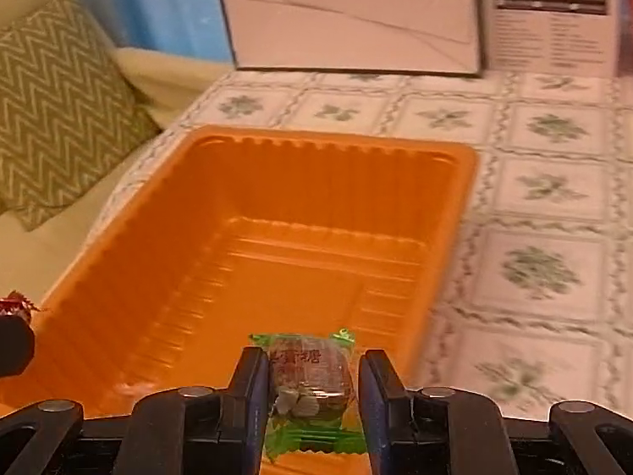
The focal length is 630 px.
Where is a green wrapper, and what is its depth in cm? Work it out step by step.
Position in the image: (307, 378)
Endpoints: (302, 335), (315, 453)
Apparent size = sqrt((315 - 302)**2 + (453 - 335)**2) = 119 px
Actual size ~ 2.7 cm
Distance = focal length * actual size / apparent size = 630 * 2.7 / 119 = 14.3 cm
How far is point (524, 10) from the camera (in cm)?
56.7
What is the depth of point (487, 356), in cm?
35.1
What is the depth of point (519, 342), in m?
0.354
